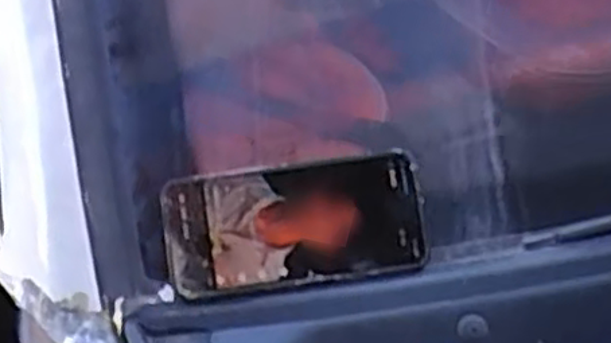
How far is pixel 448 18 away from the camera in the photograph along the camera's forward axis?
4.922ft

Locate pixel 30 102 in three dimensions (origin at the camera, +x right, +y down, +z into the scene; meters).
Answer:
(-0.185, -0.046, 0.552)

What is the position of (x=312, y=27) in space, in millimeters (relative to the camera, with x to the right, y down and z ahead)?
(14, -281, 1645)

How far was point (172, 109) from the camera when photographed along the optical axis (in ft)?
1.835

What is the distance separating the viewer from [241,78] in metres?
1.258

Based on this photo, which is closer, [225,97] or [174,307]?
[174,307]

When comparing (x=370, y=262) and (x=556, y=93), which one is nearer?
(x=370, y=262)

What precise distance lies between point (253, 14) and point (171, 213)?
1.200 meters

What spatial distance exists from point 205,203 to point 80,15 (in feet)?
0.512

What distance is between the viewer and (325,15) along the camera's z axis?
160.6 cm

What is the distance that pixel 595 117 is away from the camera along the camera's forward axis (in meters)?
1.202

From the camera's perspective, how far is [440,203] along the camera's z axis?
543 mm

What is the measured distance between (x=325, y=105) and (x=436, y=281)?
672 mm

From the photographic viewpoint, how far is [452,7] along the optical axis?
4.890ft

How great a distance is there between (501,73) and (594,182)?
66.0 centimetres

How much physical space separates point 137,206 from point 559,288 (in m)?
0.270

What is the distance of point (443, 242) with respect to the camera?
54.1 centimetres

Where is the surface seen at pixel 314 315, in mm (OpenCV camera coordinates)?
(5, 89, 527)

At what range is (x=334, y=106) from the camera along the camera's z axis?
117.9cm

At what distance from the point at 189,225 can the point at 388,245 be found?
4.95 inches
